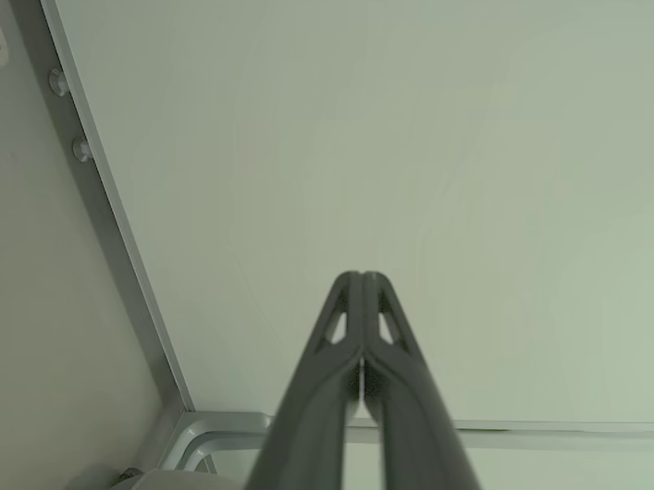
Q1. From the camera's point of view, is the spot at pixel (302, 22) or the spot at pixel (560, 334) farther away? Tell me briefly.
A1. My answer is the spot at pixel (560, 334).

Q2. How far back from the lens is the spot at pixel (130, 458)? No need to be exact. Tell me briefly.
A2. It's 31 in away.

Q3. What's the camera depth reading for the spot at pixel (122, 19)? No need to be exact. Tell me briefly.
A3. Approximately 21 in.

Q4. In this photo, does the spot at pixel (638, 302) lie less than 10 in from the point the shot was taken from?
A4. no

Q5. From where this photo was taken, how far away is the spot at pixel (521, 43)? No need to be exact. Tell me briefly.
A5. 19 in, roughly.

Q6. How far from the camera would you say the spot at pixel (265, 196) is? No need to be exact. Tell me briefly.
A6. 25 in, roughly.

